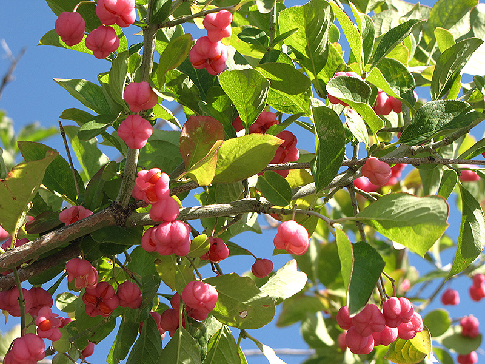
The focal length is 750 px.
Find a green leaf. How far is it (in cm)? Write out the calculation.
Location: (408, 219)
Endpoints: (359, 212), (447, 224)
Span in pixels = sqrt((447 - 359)**2 + (224 - 212)**2) = 89 px
Physical span ~ 3.5 cm
Depth = focal length * physical span / span in pixels = 750 * 3.5 / 89 = 29.5 cm
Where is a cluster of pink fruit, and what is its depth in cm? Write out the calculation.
Location: (378, 325)
Endpoints: (339, 336), (420, 315)
Span in pixels = sqrt((420 - 339)**2 + (336 - 315)**2) = 84 px
Physical span ~ 3.7 cm
Depth = focal length * physical span / span in pixels = 750 * 3.7 / 84 = 33.0 cm
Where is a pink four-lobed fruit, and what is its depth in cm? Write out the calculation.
Location: (208, 56)
Endpoints: (192, 47), (225, 64)
Span in pixels = sqrt((225 - 192)**2 + (64 - 47)**2) = 37 px
Physical span ~ 1.6 cm
Depth = focal length * physical span / span in pixels = 750 * 1.6 / 37 = 32.4 cm
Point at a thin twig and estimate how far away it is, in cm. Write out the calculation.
Location: (69, 158)
Endpoints: (59, 120), (79, 195)
Span in pixels = sqrt((79 - 59)**2 + (195 - 120)**2) = 78 px
Physical span ~ 3.7 cm
Depth = focal length * physical span / span in pixels = 750 * 3.7 / 78 = 35.6 cm
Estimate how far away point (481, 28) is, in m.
0.450
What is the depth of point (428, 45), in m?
0.461
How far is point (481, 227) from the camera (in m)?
0.357
